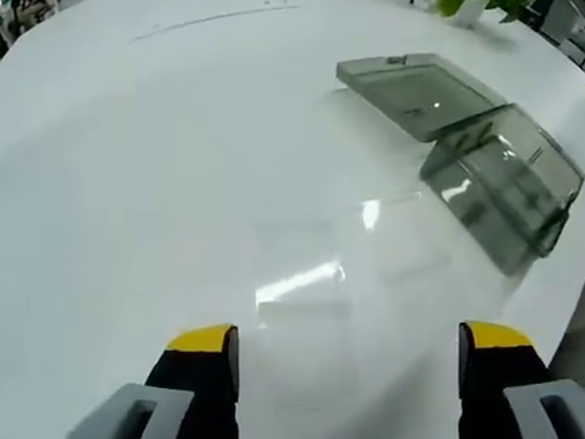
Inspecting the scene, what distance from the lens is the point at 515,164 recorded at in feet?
0.750

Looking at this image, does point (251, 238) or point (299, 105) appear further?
point (299, 105)

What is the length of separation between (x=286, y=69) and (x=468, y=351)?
11.50 inches

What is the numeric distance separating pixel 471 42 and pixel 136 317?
70.2 cm

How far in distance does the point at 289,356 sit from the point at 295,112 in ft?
0.628

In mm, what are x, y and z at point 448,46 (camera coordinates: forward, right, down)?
(381, 269, -314)

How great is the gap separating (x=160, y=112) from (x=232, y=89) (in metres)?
0.072

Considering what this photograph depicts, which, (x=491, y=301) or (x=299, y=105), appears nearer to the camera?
(x=491, y=301)

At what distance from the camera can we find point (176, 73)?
258mm

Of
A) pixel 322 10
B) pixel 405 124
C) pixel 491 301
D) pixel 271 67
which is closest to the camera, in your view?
pixel 491 301

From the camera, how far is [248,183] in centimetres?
19.2

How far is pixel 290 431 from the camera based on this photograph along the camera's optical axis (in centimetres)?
11.7

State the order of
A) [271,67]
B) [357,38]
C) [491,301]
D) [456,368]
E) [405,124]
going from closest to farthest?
[456,368] → [491,301] → [405,124] → [271,67] → [357,38]

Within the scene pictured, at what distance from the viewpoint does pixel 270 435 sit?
0.378ft

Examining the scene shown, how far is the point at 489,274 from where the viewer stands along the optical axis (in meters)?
0.166

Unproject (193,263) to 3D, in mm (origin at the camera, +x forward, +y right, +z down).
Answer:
(161, -60, 26)

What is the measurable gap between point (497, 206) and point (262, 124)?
188 mm

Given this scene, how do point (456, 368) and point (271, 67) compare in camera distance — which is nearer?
point (456, 368)

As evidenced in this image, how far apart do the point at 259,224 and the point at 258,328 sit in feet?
0.209

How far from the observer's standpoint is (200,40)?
0.987 feet

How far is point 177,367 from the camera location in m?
0.081

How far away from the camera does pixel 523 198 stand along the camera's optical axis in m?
0.205

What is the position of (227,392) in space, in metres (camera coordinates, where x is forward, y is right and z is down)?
(0.081, -0.024, 0.058)
